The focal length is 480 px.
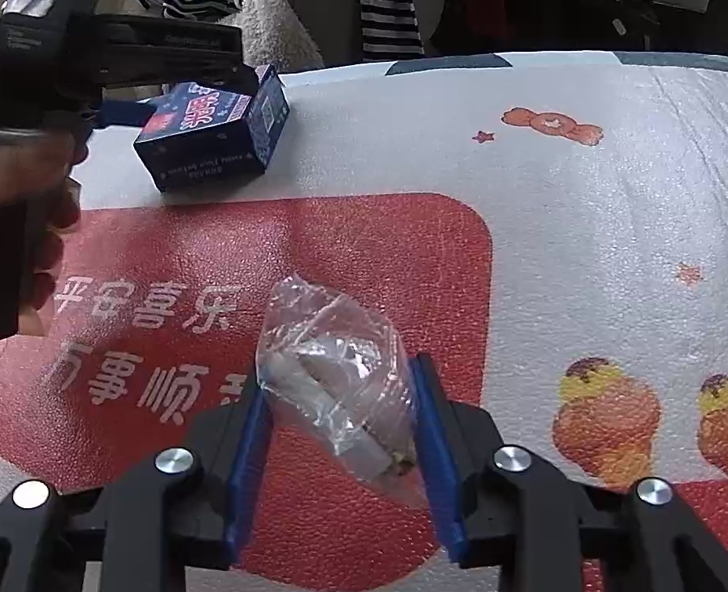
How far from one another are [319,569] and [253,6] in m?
0.551

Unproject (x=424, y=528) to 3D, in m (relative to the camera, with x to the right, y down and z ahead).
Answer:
(0.018, 0.068, 0.129)

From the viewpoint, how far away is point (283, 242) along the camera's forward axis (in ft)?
0.749

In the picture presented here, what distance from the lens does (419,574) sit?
12.0 cm

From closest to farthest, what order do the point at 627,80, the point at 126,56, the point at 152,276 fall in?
the point at 126,56, the point at 152,276, the point at 627,80

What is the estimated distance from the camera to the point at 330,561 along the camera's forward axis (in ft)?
0.418

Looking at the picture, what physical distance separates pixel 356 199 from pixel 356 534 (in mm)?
160

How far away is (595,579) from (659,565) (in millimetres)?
74

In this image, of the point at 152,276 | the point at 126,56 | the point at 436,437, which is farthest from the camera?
the point at 152,276

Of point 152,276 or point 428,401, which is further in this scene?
point 152,276

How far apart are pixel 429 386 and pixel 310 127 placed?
239 millimetres

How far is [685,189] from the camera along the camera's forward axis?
190 mm

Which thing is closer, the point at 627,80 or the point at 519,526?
the point at 519,526

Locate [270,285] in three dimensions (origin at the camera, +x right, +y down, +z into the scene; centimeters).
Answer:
(-4.1, -0.5, 21.1)

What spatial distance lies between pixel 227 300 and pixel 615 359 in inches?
6.31

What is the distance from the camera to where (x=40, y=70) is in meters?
0.135

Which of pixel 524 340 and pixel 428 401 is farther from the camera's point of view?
pixel 524 340

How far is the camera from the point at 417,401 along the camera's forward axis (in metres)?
0.108

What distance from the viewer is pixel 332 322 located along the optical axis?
12.4cm

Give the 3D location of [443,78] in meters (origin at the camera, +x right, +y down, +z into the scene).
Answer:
(0.056, -0.150, 0.309)

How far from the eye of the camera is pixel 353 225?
22.6cm

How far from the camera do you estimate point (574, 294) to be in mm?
170

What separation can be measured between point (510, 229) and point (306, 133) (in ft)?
0.519
